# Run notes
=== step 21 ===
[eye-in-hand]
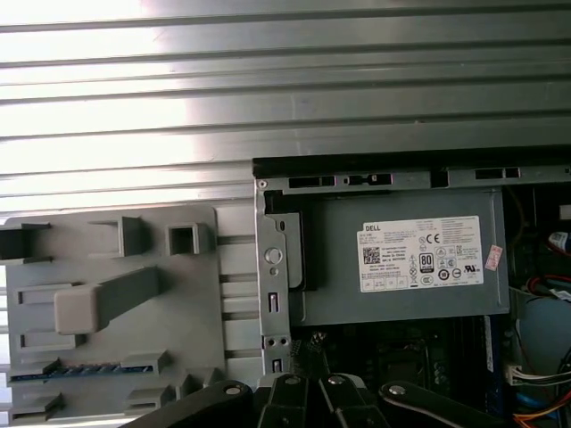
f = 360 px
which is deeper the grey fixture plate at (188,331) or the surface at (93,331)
grey fixture plate at (188,331)
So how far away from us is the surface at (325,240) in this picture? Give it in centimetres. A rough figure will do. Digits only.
22
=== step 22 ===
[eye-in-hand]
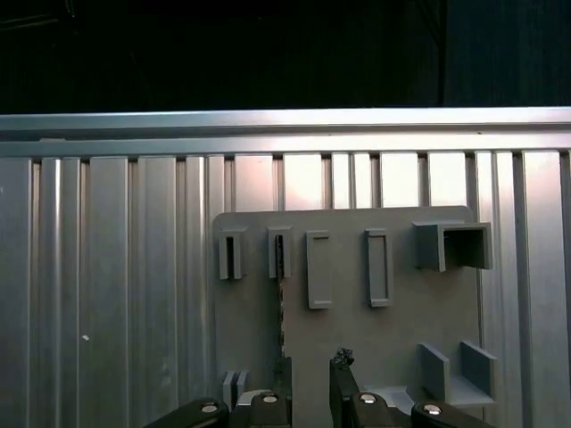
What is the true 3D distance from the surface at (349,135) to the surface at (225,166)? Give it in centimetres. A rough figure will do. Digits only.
10
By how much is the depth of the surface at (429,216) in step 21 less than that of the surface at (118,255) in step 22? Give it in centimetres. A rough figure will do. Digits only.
7
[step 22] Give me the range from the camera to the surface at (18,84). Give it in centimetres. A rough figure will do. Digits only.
107
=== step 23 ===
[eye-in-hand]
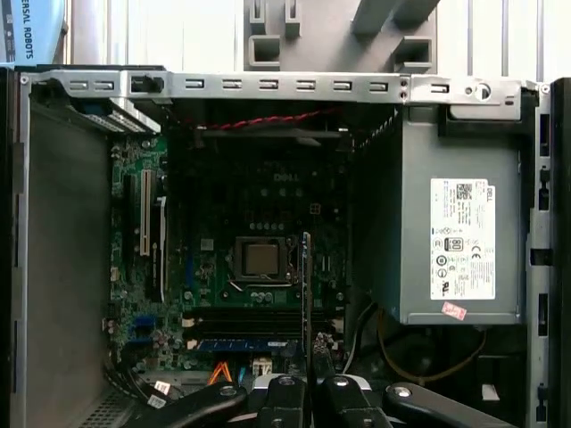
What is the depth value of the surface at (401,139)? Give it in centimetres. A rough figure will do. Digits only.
23
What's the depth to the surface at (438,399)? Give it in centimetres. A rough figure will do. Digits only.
10
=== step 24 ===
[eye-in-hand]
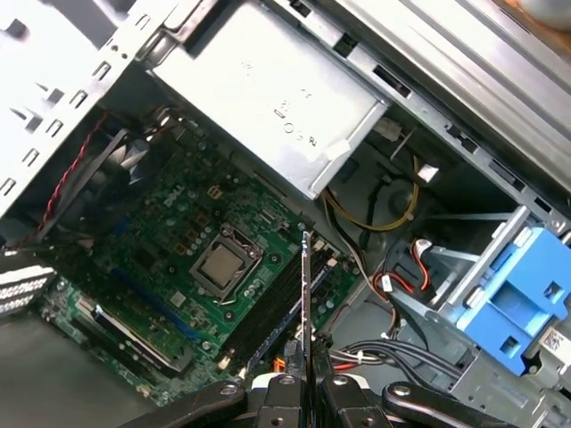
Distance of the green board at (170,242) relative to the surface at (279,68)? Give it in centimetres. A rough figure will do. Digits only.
22
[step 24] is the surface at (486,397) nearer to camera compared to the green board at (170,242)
Yes.
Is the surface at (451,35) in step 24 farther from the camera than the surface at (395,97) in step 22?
No.
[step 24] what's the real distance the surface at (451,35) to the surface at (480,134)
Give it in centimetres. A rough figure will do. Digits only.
23
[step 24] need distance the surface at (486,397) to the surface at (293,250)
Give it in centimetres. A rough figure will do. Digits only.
20
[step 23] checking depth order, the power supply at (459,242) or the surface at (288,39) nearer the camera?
power supply at (459,242)
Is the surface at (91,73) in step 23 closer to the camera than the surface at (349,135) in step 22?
Yes.
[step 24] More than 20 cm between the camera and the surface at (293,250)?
Yes.
